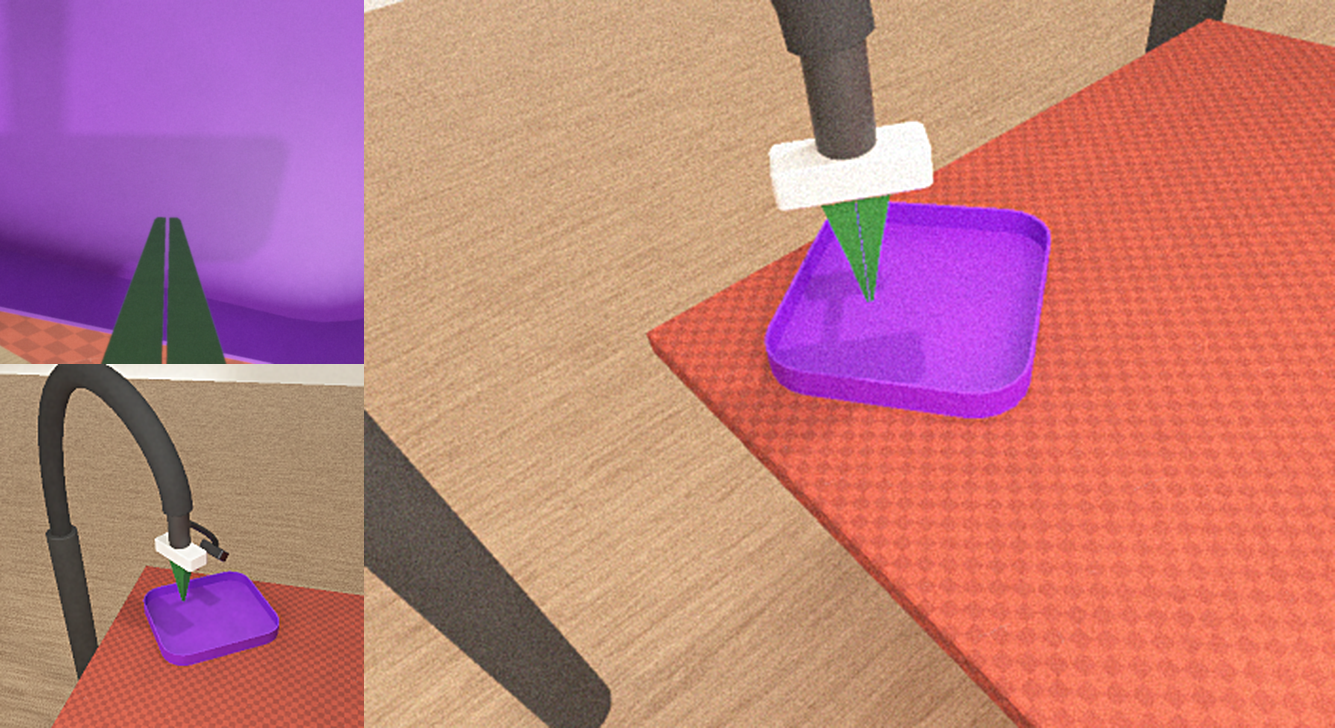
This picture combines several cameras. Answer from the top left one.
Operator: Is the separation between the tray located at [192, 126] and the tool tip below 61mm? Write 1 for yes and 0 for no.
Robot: 1
